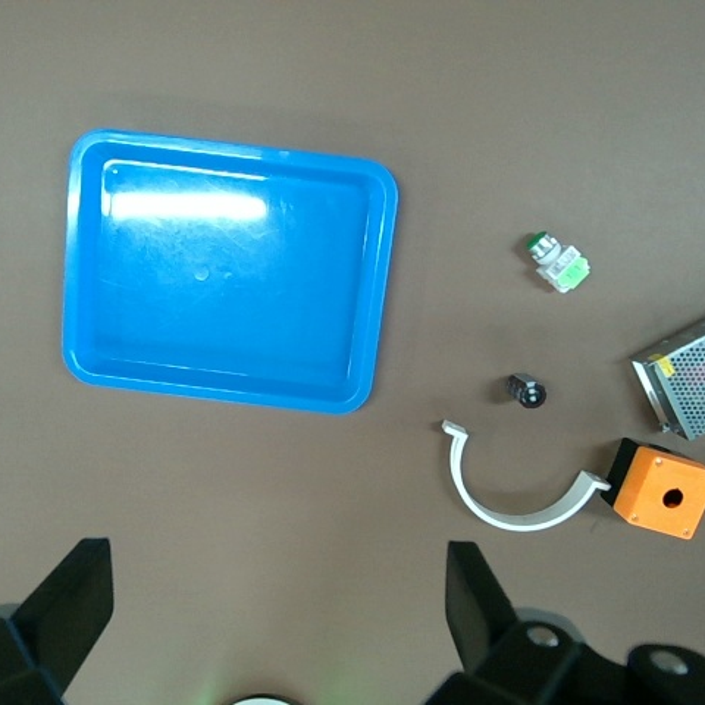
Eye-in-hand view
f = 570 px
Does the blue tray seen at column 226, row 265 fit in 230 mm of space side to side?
No
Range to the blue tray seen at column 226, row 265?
0.612 m
